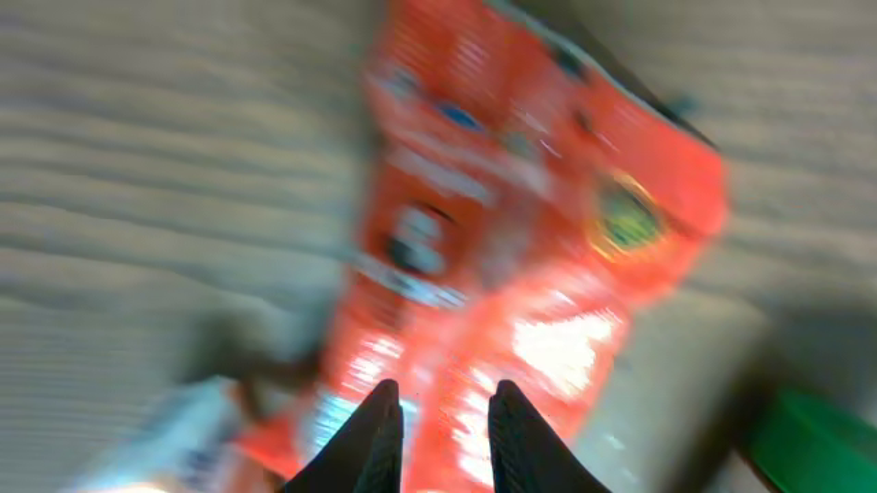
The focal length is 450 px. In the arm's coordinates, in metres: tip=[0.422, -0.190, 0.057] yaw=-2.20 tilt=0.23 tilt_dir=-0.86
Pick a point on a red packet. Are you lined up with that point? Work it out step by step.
Red packet: pixel (521, 233)
Going straight down, the gripper lands at: (430, 317)
Offset right in the picture ~ 0.027 m
Offset up in the picture ~ 0.029 m
Picture right, in the arm's axes = (cos(yaw), sin(yaw)) = (cos(-2.20), sin(-2.20)) = (-0.589, -0.808)
Picture up, in the arm's axes = (-sin(yaw), cos(yaw)) = (0.808, -0.589)
Move = offset right * picture right + offset up * picture up = 0.027 * (-0.589, -0.808) + 0.029 * (0.808, -0.589) = (0.008, -0.039) m
Goal = tip + move = (0.422, -0.190) + (0.008, -0.039) = (0.430, -0.229) m
Length of the move = sqrt(0.008**2 + (-0.039)**2) = 0.040 m
Lined up (within 0.02 m)? 0.040 >= 0.02, so no
